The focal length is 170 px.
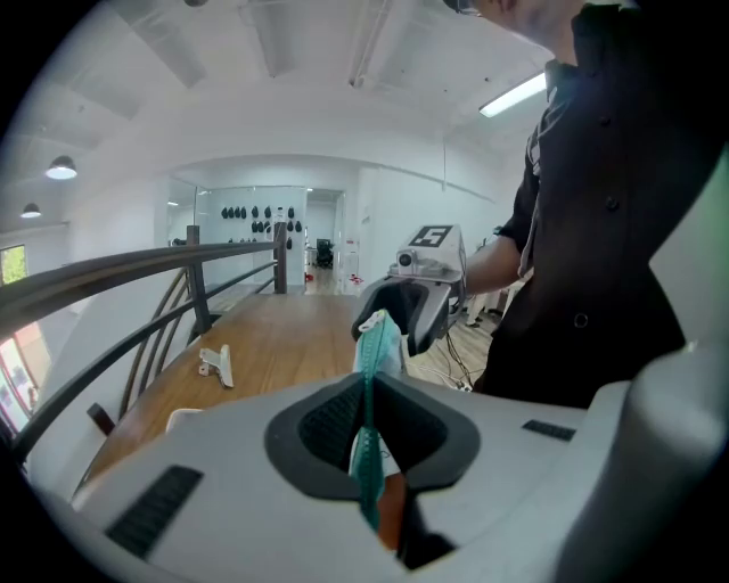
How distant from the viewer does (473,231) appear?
8.528 feet

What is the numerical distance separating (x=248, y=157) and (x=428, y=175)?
254.1 centimetres

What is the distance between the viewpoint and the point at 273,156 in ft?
5.779

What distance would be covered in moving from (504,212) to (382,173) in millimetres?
2495

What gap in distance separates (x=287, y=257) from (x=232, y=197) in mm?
2044

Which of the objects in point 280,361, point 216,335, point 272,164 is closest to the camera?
point 280,361

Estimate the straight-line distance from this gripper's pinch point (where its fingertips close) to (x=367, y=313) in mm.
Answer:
82

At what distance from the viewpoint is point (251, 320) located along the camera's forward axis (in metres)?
0.581

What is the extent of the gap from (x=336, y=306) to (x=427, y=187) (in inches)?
95.40

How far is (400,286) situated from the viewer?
0.702 ft

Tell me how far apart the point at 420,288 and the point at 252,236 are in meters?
4.503

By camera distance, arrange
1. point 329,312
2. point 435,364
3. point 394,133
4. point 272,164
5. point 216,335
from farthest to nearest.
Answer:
point 272,164 > point 394,133 > point 435,364 > point 329,312 > point 216,335

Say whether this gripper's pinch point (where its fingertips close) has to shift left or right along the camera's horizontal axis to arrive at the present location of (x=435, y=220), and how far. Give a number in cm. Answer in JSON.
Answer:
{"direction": "right", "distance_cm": 107.1}

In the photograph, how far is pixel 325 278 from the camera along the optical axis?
510.1 cm

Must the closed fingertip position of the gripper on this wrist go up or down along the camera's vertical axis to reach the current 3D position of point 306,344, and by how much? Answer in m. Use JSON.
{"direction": "down", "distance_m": 0.115}

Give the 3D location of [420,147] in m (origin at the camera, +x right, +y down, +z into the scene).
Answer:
(0.830, -2.113, 2.062)

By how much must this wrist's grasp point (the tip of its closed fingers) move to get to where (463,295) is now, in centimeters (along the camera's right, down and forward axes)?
(12.1, -4.4, 9.7)

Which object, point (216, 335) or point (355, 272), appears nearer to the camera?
point (216, 335)

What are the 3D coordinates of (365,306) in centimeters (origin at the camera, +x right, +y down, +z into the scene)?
(0.0, 2.1, 19.4)

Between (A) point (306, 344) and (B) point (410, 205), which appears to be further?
(B) point (410, 205)

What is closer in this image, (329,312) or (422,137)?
(329,312)

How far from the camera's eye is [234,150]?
152.4 cm

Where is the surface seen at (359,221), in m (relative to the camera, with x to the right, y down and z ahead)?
(-0.124, -1.413, 3.452)

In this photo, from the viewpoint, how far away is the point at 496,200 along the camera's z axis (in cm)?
252.0

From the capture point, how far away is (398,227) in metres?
2.332

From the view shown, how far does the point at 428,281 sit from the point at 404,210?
2.417m

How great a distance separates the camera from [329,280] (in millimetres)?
4898
